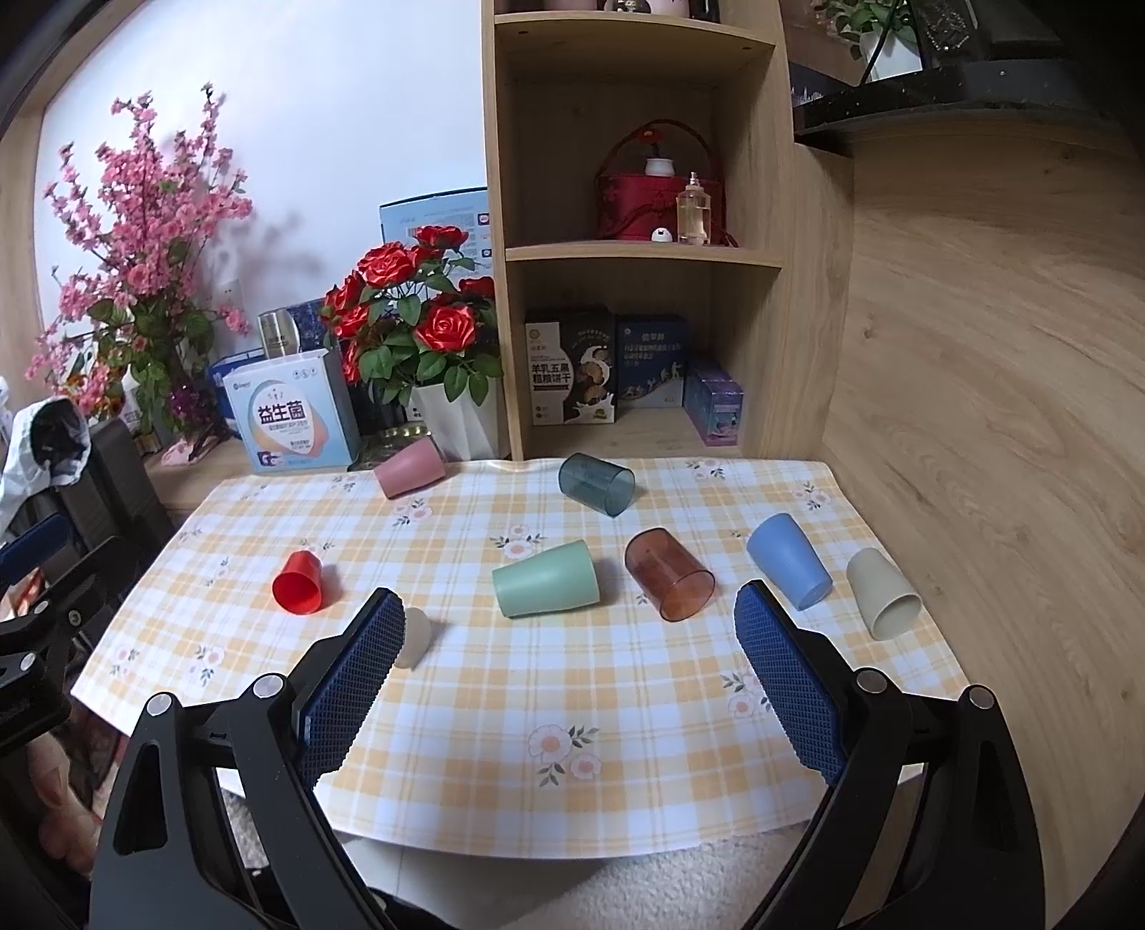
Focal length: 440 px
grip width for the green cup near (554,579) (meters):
0.064
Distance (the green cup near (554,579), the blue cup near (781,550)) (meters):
0.261
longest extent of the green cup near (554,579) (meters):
0.104
